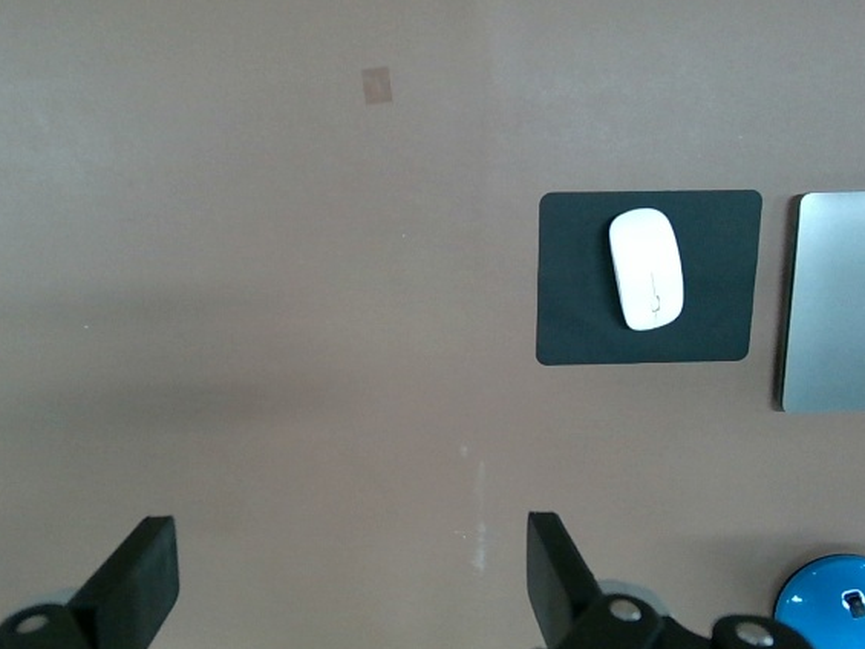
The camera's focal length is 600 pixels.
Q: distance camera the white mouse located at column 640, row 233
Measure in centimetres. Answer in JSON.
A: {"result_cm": 53}
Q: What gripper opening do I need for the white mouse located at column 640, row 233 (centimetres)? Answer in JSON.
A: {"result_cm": 6}
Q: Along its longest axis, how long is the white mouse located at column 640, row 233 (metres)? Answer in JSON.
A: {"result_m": 0.11}
